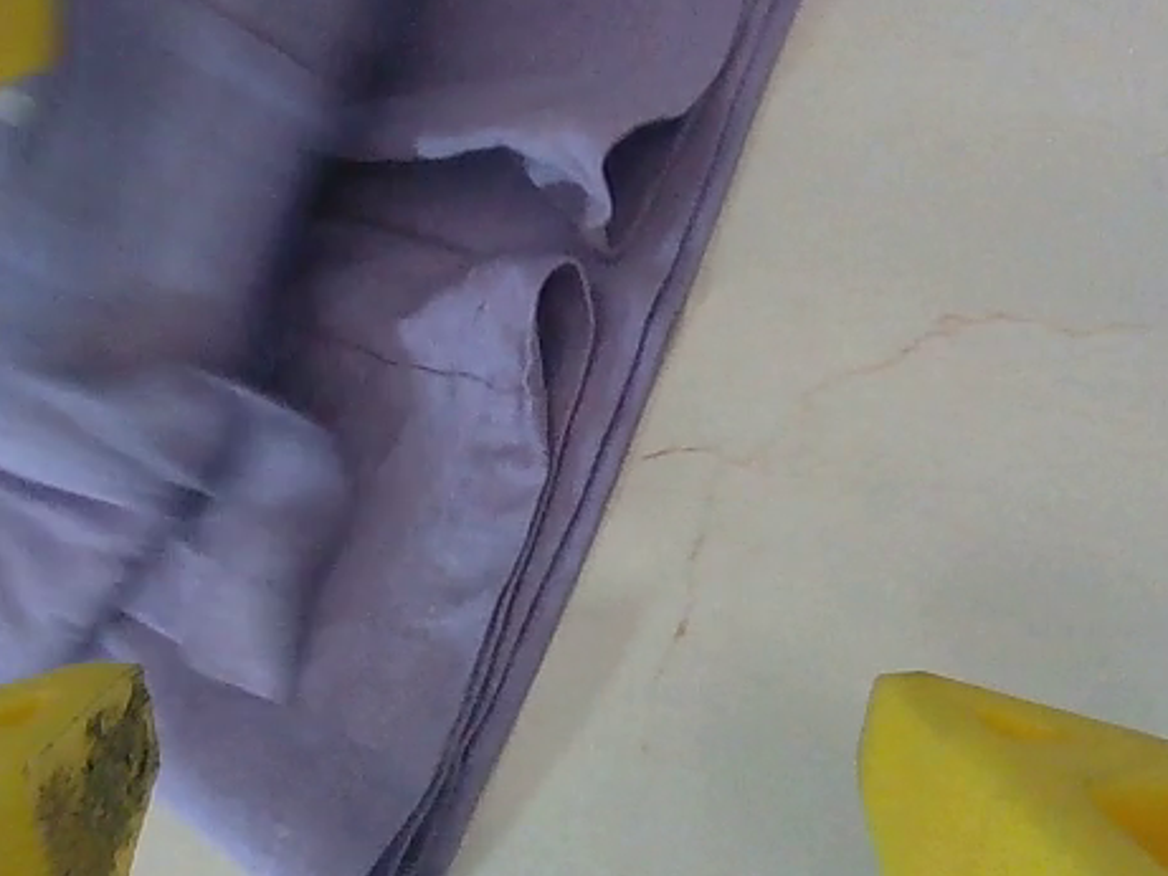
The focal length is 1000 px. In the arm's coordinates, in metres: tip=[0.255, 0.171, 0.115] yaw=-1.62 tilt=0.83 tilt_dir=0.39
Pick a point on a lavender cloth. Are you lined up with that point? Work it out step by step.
Lavender cloth: at (475, 320)
Going straight down, the gripper lands at: (742, 675)
Error right in the image: about -0.050 m
Error up in the image: about 0.072 m
Image right, in the arm's axes = (cos(yaw), sin(yaw)) = (cos(-1.62), sin(-1.62)) = (-0.049, -0.999)
Image up, in the arm's axes = (-sin(yaw), cos(yaw)) = (0.999, -0.049)
Move = error right * image right + error up * image up = -0.050 * (-0.049, -0.999) + 0.072 * (0.999, -0.049) = (0.074, 0.046) m
Goal = tip + move = (0.255, 0.171) + (0.074, 0.046) = (0.329, 0.217) m
Distance to move = sqrt(0.074^2 + 0.046^2) = 0.087 m
Lined up (within 0.02 m)? 0.087 >= 0.02, so no
